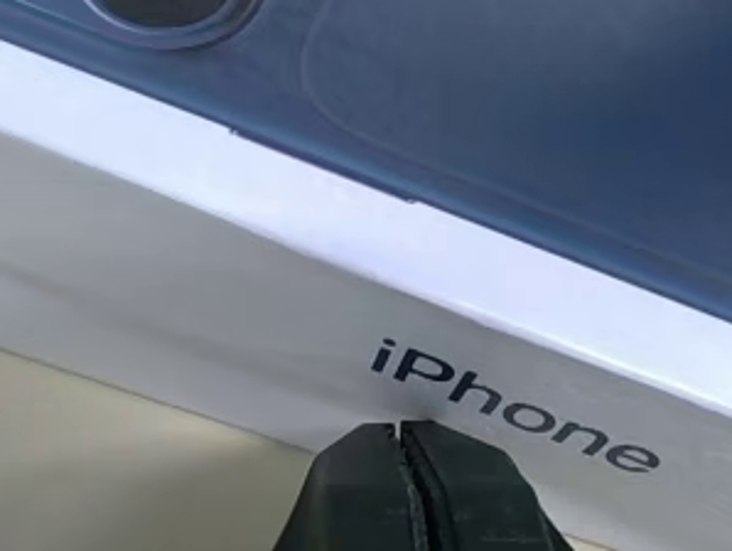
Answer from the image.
Estimate the distance between the camera and the white box at [138, 345].
A: 2.1cm
B: 6.0cm
C: 10.1cm
D: 3.6cm
Answer: C
What's the z-distance of the spot at pixel [512, 200] from the camera?
A: 16.0cm
B: 8.5cm
C: 30.1cm
Answer: B
For the spot at pixel [92, 360] and the spot at pixel [531, 384], whose distance to the camera is larger?
A: the spot at pixel [531, 384]
B: the spot at pixel [92, 360]
Answer: B
How far into the scene is the spot at pixel [254, 247], counting from the camera?
A: 14.5cm
B: 8.1cm
C: 45.8cm
D: 25.7cm
Answer: B
Measure how far the spot at pixel [190, 367] and the spot at pixel [531, 384] are from each other.
A: 2.0cm
B: 3.7cm
Answer: B
Find the depth of the spot at pixel [718, 259].
A: 8.8cm
B: 18.6cm
C: 4.1cm
Answer: A
Give the depth of the spot at pixel [497, 138] relative to the camera.
A: 8.8cm
B: 18.7cm
C: 39.7cm
Answer: A
Estimate the camera's range to the spot at pixel [190, 367].
A: 2.3cm
B: 4.9cm
C: 10.2cm
Answer: C
